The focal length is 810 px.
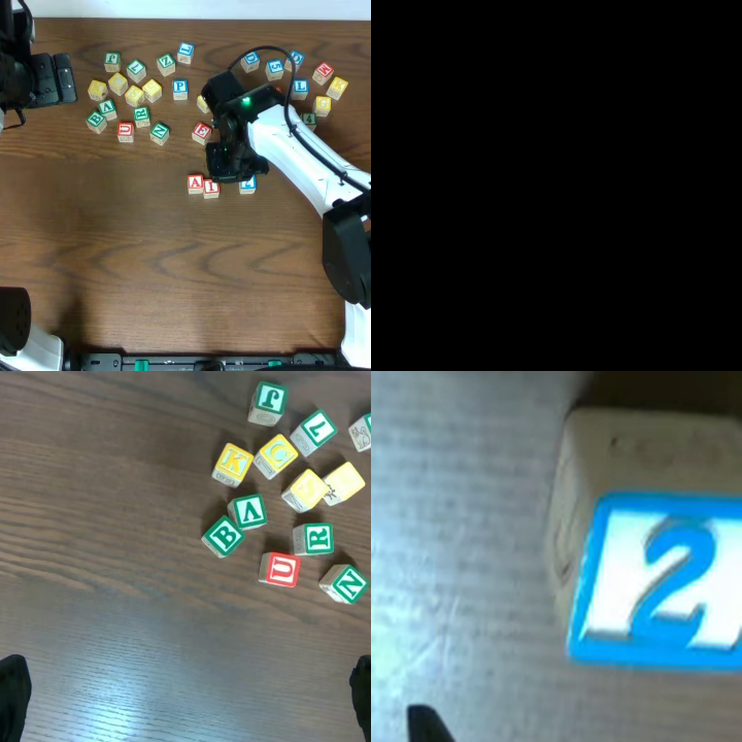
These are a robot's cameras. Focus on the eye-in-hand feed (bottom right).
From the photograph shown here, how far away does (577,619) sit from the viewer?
0.13 m

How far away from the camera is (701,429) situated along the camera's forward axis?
14.0 centimetres

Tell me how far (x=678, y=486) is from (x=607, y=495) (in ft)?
0.04

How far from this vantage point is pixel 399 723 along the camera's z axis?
0.17 meters

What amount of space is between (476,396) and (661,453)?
0.104ft

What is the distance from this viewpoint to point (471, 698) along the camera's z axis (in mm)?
173

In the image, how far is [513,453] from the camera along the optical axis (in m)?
0.14

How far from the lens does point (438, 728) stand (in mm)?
87

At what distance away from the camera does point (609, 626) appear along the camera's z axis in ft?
0.42

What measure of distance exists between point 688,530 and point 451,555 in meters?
0.05

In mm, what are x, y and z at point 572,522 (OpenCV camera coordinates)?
(2, -5, 128)

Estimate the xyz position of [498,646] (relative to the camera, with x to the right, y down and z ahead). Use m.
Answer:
(-0.012, 0.018, 0.166)

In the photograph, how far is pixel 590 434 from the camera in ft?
0.44

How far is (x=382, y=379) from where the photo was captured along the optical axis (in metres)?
0.13

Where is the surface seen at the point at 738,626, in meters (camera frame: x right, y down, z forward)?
(0.026, 0.010, 0.132)

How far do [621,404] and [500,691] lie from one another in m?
0.07
